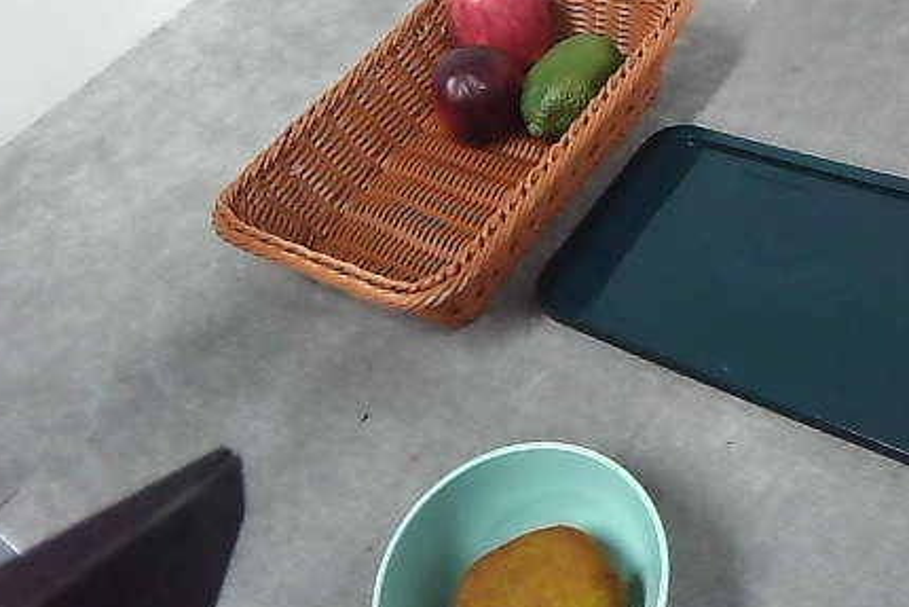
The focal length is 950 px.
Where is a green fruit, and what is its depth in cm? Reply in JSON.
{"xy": [563, 81], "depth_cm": 58.1}
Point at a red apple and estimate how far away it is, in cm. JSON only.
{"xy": [497, 5], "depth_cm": 62.8}
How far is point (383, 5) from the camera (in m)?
0.803
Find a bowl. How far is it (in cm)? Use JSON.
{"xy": [512, 491], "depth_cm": 43.1}
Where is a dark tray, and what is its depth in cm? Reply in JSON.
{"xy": [905, 314], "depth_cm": 47.9}
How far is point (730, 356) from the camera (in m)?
0.486
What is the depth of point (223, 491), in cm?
11.8
